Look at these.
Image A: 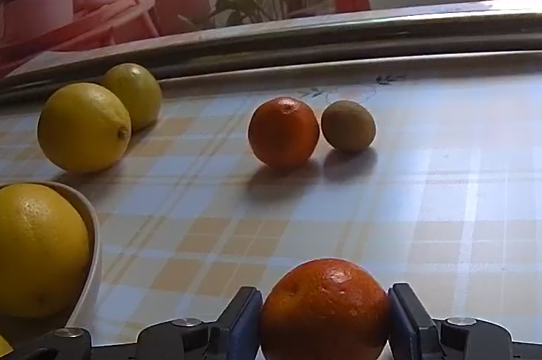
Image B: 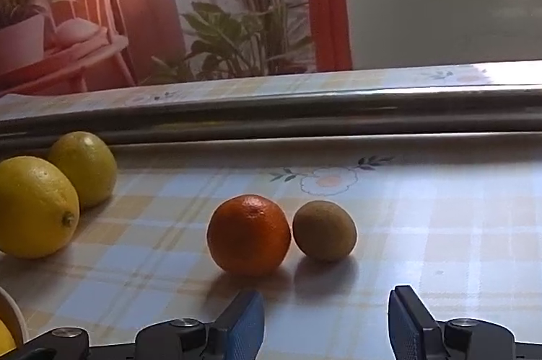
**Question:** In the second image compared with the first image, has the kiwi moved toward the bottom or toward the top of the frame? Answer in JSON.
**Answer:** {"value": "toward the bottom"}

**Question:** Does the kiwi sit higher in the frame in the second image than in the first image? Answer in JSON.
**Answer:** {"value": "no"}

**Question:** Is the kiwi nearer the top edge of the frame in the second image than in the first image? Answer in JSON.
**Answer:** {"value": "no"}

